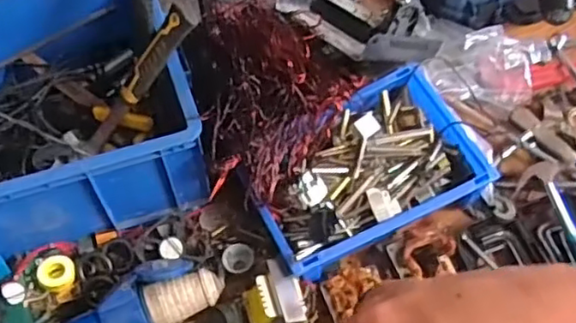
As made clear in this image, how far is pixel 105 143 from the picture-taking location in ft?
2.997

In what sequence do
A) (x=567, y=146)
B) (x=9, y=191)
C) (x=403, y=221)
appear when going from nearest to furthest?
(x=9, y=191) → (x=403, y=221) → (x=567, y=146)

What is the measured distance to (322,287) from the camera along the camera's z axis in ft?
2.664

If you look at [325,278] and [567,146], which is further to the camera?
[567,146]

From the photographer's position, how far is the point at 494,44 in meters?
1.032

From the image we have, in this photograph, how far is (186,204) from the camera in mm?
920

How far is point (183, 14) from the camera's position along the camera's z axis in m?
0.788

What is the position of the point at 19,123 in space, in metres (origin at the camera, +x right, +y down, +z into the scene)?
(-0.384, -0.054, 0.904)

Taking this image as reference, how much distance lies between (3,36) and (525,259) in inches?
33.56

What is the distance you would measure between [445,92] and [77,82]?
582 millimetres

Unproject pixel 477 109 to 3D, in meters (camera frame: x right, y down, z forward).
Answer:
(0.300, -0.083, 0.994)

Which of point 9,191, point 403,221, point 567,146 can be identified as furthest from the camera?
point 567,146

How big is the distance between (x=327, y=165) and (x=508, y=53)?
0.401m

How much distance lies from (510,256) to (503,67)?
0.335m

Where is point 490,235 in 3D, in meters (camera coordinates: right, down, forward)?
(0.291, 0.106, 0.896)

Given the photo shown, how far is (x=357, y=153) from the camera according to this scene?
87.2 cm

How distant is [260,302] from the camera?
79.0 cm

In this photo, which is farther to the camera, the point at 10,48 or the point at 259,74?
the point at 10,48

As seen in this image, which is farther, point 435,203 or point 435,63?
point 435,63

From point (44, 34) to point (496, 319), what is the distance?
3.099ft

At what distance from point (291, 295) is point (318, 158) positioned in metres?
0.198

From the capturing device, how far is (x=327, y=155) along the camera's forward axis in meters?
0.876

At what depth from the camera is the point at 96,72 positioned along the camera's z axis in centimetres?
101.1
